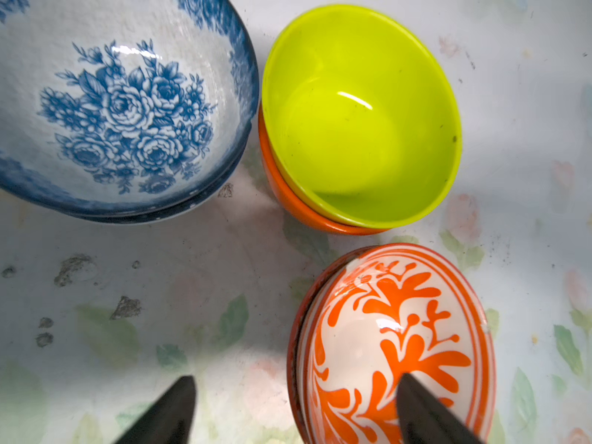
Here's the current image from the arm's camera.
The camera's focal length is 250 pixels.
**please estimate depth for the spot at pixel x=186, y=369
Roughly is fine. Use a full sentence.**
Relative to the camera, the spot at pixel x=186, y=369 sits at a depth of 15 cm.

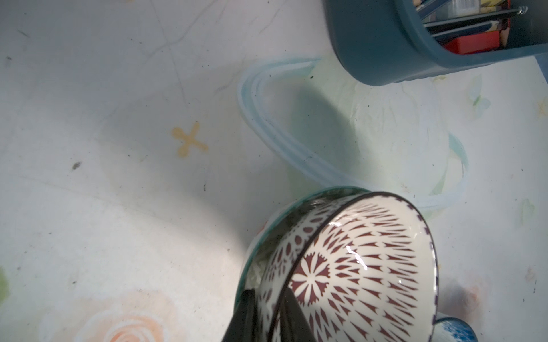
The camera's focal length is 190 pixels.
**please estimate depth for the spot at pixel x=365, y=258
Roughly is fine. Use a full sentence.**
Relative to the camera, the spot at pixel x=365, y=258 sits at a depth of 13 cm.

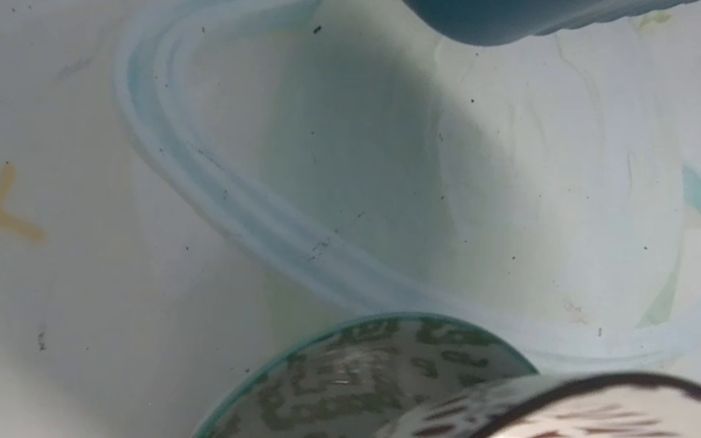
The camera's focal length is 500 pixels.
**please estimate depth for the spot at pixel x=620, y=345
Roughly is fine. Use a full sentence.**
Relative to the camera, the spot at pixel x=620, y=345 sits at a depth of 23 cm.

